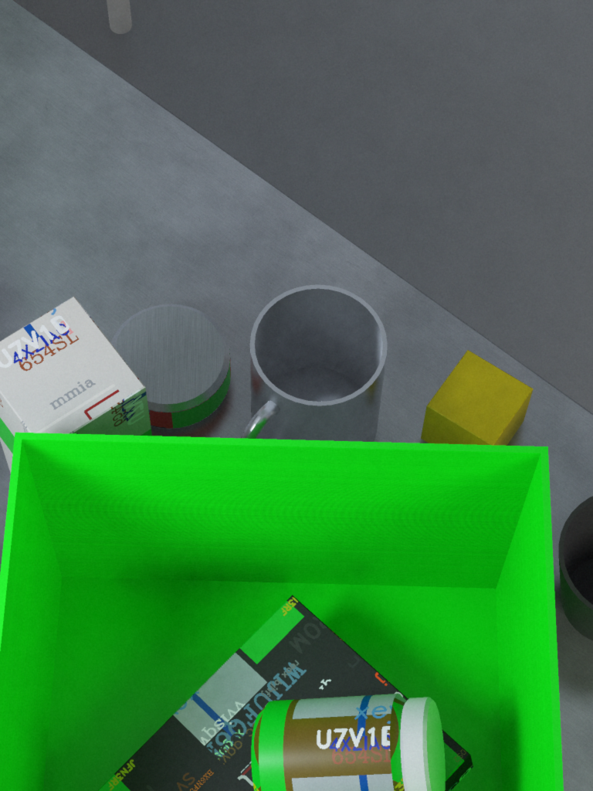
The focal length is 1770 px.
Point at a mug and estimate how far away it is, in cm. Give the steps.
Pixel: (316, 365)
Opposite edges: (250, 358), (383, 371)
Size in the image = √((383 − 250)² + (371 − 358)²) = 134 px
Real size ≈ 8.6 cm
Distance from the camera = focal length × real size ÷ size in the image = 1770 × 8.6 ÷ 134 = 113.6 cm
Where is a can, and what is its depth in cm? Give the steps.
Pixel: (177, 362)
Opposite edges: (152, 306), (205, 417)
Size in the image = √((205 − 152)² + (417 − 306)²) = 123 px
Real size ≈ 8.7 cm
Distance from the camera = focal length × real size ÷ size in the image = 1770 × 8.7 ÷ 123 = 125.2 cm
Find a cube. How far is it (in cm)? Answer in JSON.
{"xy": [476, 405], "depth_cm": 119.2}
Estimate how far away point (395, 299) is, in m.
1.288
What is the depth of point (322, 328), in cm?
120.7
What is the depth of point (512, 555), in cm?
110.5
